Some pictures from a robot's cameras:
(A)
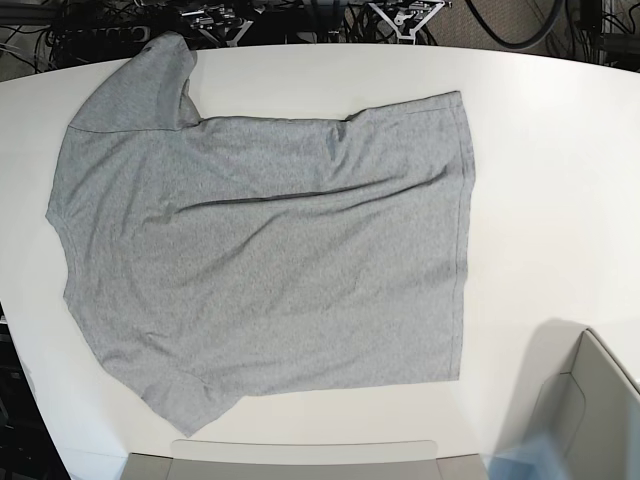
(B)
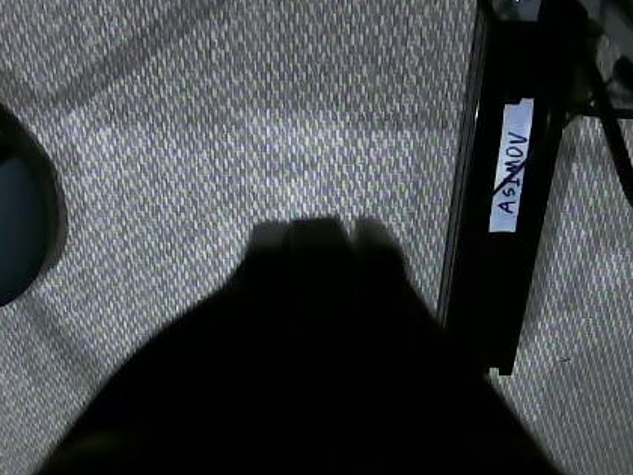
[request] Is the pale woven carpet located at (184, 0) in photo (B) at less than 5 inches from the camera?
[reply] No
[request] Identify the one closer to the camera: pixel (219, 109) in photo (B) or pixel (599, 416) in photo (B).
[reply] pixel (219, 109) in photo (B)
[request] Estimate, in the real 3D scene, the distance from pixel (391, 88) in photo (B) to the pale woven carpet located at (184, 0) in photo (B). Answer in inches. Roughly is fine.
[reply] 3
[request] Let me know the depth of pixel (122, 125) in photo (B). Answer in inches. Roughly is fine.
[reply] 14
